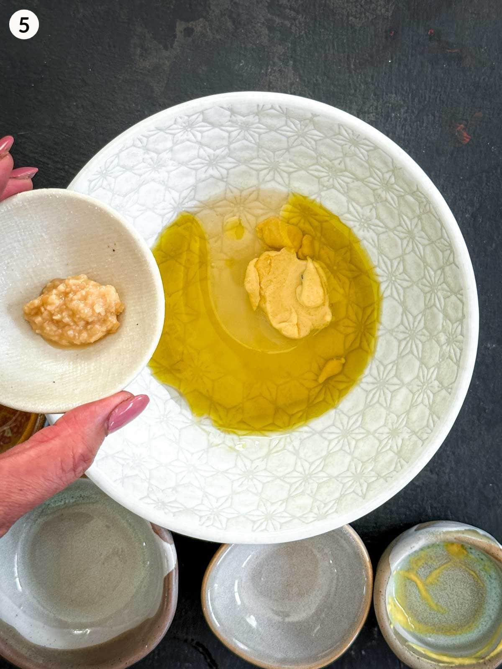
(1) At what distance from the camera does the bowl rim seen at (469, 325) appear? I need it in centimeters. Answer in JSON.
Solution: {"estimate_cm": 42.2}
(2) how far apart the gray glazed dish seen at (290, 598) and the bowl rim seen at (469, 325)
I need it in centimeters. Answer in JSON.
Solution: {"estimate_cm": 18.0}
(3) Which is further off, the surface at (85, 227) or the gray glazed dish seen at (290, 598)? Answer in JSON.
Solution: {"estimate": "gray glazed dish seen at (290, 598)"}
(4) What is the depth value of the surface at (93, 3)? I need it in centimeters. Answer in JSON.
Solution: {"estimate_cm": 46.3}
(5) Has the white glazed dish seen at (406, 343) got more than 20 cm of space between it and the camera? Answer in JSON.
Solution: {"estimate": true}
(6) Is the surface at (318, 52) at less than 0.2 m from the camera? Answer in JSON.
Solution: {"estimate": false}
